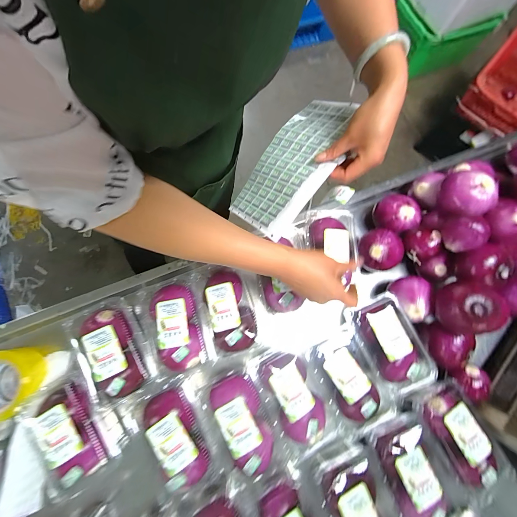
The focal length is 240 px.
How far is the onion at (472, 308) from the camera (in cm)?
44.0
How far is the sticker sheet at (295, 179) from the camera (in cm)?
43.0
